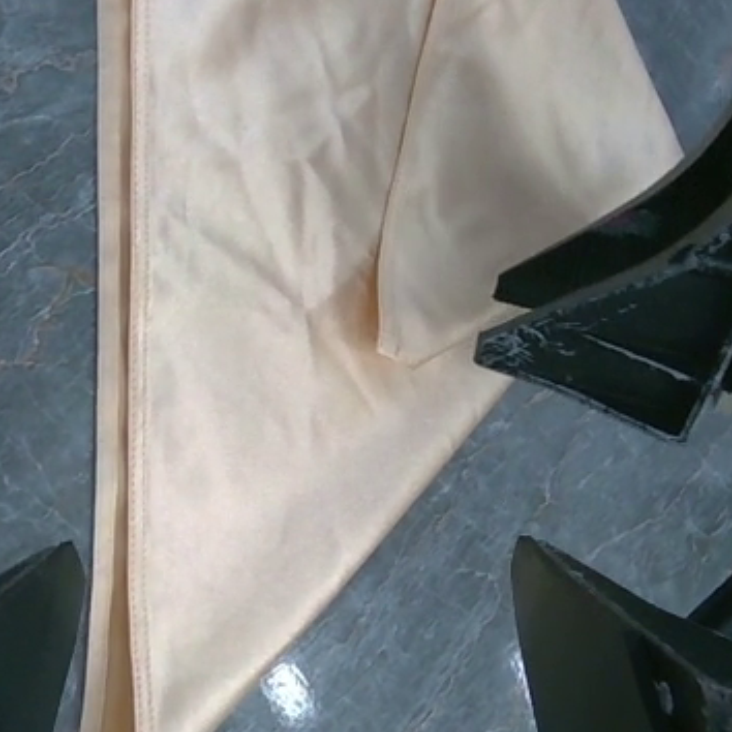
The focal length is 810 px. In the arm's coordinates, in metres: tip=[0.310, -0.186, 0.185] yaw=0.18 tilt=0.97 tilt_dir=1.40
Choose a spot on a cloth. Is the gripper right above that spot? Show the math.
Cloth: at (340, 139)
Spot straight below the gripper: (92, 509)
Error right in the image ≈ 0.106 m
Error up in the image ≈ 0.157 m
Image right, in the arm's axes = (cos(yaw), sin(yaw)) = (cos(0.18), sin(0.18)) = (0.984, 0.179)
Image up, in the arm's axes = (-sin(yaw), cos(yaw)) = (-0.179, 0.984)
Move = error right × image right + error up × image up = 0.106 × (0.984, 0.179) + 0.157 × (-0.179, 0.984) = (0.076, 0.173) m
Goal = tip + move = (0.310, -0.186) + (0.076, 0.173) = (0.386, -0.013) m
Length of the move = √(0.076² + 0.173²) = 0.189 m
Lined up (within 0.02 m)? 0.189 ≥ 0.02, so no
